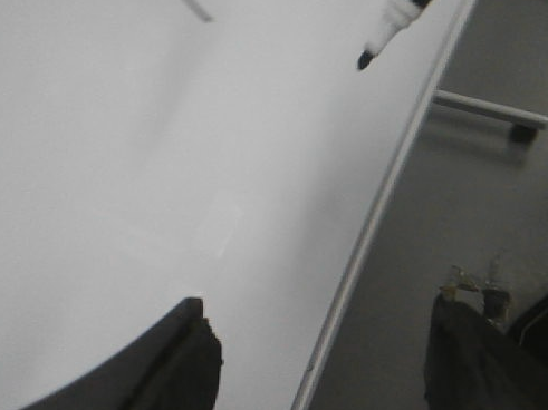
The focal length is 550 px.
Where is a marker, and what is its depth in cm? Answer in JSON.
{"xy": [410, 6], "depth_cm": 20.1}
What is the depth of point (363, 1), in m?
0.45
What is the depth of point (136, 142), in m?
0.33
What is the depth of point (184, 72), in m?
0.35
